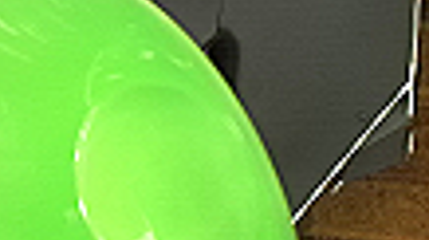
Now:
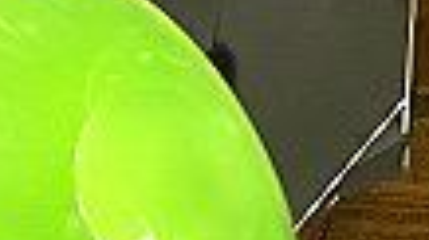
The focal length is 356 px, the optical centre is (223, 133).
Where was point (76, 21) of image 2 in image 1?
moved
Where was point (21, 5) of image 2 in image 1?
moved
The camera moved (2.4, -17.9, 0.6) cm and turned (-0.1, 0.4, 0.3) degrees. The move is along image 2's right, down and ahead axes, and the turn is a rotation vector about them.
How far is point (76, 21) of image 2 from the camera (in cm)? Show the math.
Match in image 1: it moved, so can't triangulate
Depth by eye: about 13.6 cm
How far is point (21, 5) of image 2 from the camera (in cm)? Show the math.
Match in image 1: it moved, so can't triangulate
Depth by eye: about 13.3 cm
